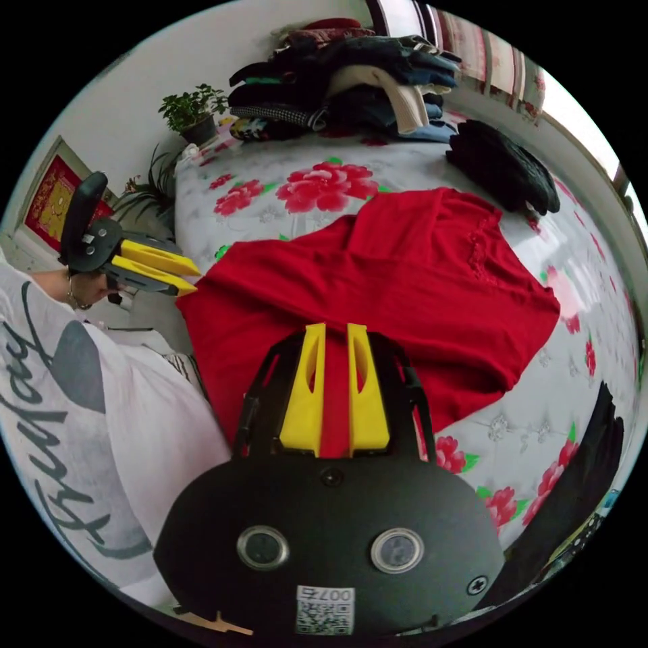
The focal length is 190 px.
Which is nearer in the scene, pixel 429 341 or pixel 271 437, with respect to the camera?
pixel 271 437

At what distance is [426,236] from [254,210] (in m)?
0.304

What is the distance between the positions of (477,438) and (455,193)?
39.0 centimetres

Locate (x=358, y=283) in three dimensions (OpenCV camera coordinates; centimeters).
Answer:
(4.0, -5.9, 22.0)

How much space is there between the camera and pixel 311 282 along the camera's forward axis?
0.761 feet

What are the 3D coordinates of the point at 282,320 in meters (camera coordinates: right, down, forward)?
(-0.051, -0.014, 0.227)

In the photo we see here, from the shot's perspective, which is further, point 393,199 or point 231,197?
point 231,197

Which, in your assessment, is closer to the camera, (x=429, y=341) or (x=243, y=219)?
(x=429, y=341)

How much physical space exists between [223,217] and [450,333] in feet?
1.468

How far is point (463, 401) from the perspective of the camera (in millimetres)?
164

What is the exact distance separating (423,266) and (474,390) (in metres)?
0.162

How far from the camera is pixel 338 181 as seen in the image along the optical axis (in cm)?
29.7

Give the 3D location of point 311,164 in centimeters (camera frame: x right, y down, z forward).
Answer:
(-3.0, -38.3, 33.5)

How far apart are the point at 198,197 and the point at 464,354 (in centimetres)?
67.4

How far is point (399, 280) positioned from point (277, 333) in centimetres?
16.0

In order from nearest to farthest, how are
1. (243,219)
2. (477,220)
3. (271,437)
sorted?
(271,437) < (477,220) < (243,219)

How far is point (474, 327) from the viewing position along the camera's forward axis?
7.36 inches

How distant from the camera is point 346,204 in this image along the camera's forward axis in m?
0.272

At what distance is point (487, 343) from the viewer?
180mm

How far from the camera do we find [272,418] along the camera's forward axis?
0.067 meters

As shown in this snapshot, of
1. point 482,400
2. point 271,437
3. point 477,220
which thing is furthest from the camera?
point 477,220

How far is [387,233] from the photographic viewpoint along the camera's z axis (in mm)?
231

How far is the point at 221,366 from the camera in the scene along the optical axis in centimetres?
22.2
